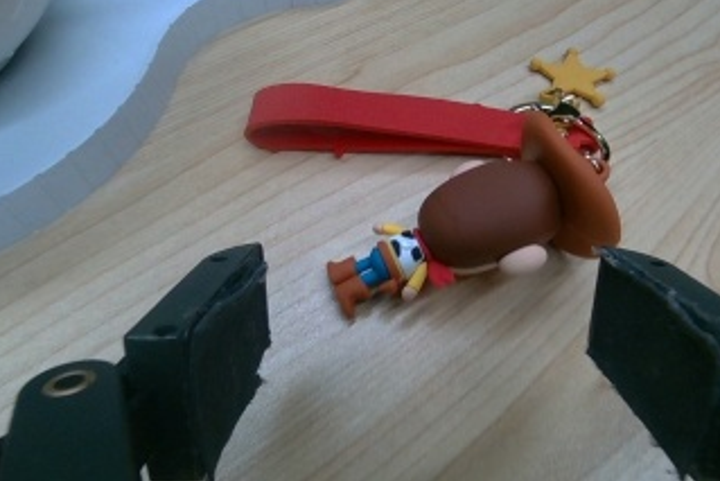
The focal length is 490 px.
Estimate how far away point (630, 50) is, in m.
0.189
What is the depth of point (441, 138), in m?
0.151
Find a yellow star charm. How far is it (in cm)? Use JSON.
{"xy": [574, 77], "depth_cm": 17.7}
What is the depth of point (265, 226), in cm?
14.1
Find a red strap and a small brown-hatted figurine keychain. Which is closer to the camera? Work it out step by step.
Red strap: pixel (308, 118), depth: about 14.6 cm
Small brown-hatted figurine keychain: pixel (517, 204), depth: about 11.7 cm
Depths: 11.7 < 14.6
Answer: small brown-hatted figurine keychain
